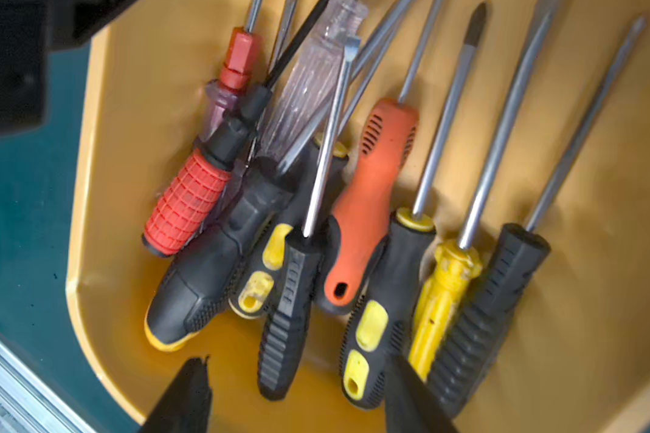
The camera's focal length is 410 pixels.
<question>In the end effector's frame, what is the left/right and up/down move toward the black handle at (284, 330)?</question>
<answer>left: 0.1 cm, then down: 3.8 cm</answer>
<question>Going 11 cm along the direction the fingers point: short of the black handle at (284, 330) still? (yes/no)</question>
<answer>no</answer>
